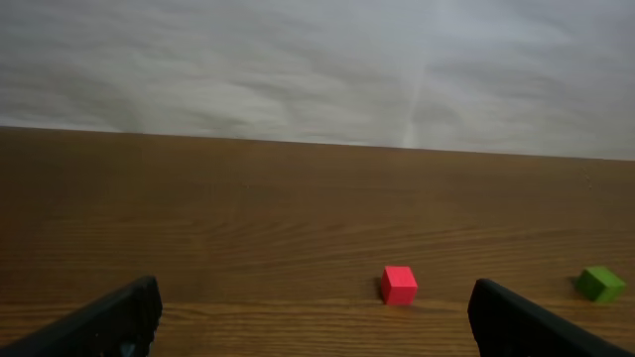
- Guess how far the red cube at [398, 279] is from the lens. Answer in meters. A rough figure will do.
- Approximately 0.31 m.
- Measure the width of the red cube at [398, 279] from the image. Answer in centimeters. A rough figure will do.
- Roughly 3 cm.
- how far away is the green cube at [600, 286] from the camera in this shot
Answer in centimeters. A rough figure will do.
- Approximately 34 cm.
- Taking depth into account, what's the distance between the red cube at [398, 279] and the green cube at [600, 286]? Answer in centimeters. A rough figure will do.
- Best guess: 22 cm.
